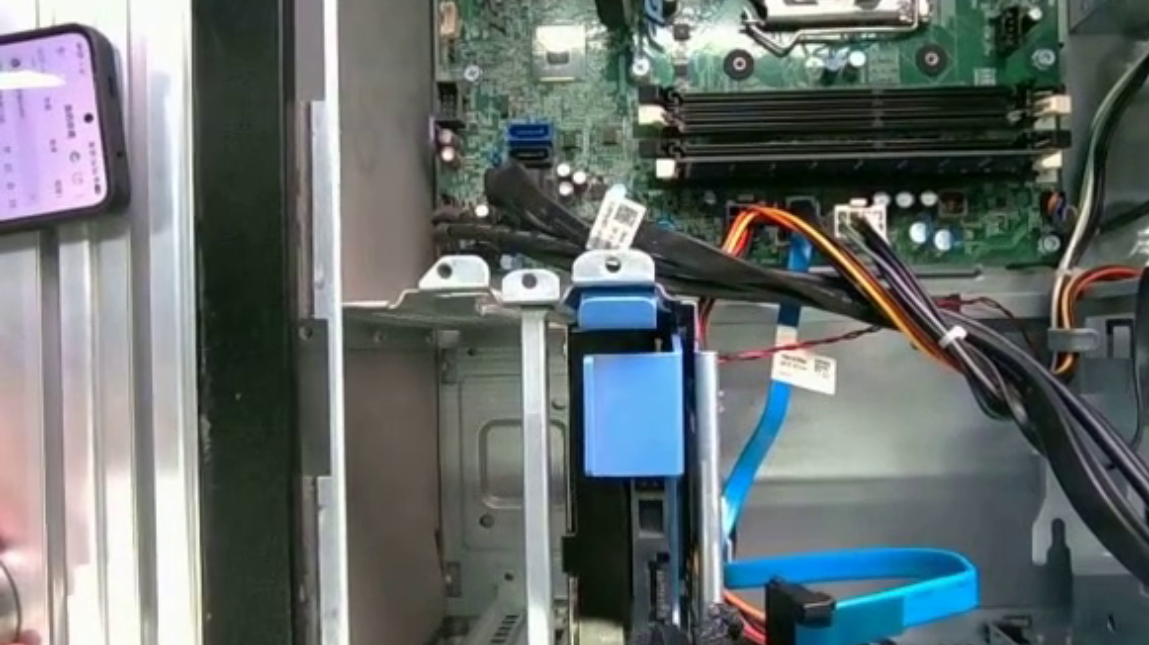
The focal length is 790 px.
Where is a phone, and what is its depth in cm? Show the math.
Position in the image: (64, 153)
Edge pixels: (65, 26), (65, 218)
Span in pixels = 218 - 26 = 192 px
Real span ≈ 7.9 cm
Depth = focal length × real span / span in pixels = 790 × 7.9 / 192 = 32.5 cm
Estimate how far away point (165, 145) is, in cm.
32.9
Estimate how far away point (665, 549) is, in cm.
17.2
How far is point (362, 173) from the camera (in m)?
0.226
